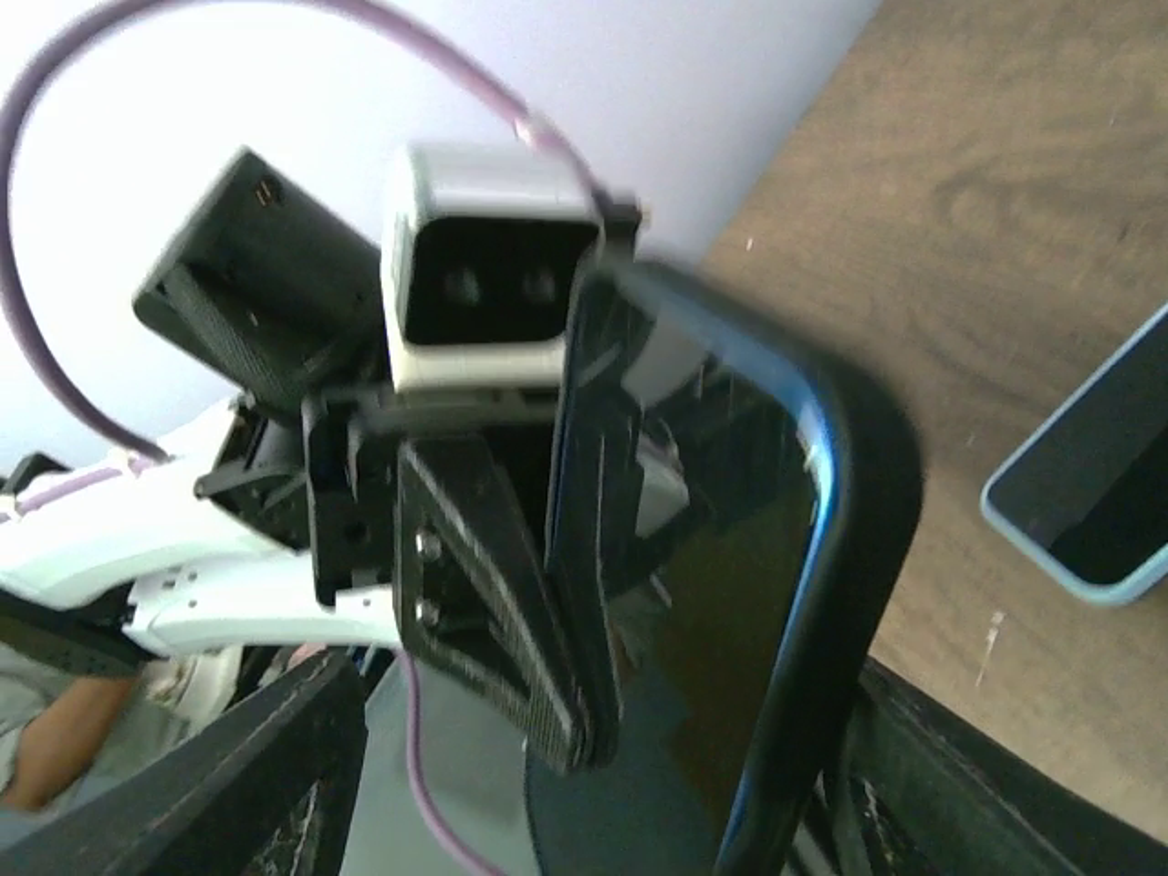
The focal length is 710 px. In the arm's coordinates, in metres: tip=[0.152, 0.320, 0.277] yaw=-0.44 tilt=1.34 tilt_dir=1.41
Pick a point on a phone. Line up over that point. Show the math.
Phone: at (1077, 497)
Going straight down, the gripper lands: right of the image
Error right in the image ≈ 0.024 m (measured parallel to the ground, though from here the point appears left of the landing spot)
Error up in the image ≈ 0.151 m
Image right, in the arm's axes = (cos(yaw), sin(yaw)) = (cos(-0.44), sin(-0.44)) = (0.905, -0.426)
Image up, in the arm's axes = (-sin(yaw), cos(yaw)) = (0.426, 0.905)
Move = error right × image right + error up × image up = 0.024 × (0.905, -0.426) + 0.151 × (0.426, 0.905) = (0.086, 0.126) m
Goal = tip + move = (0.152, 0.320) + (0.086, 0.126) = (0.238, 0.446) m
Distance to move = √(0.086² + 0.126²) = 0.153 m
Lined up to begin with (within 0.02 m)? 0.153 ≥ 0.02, so no
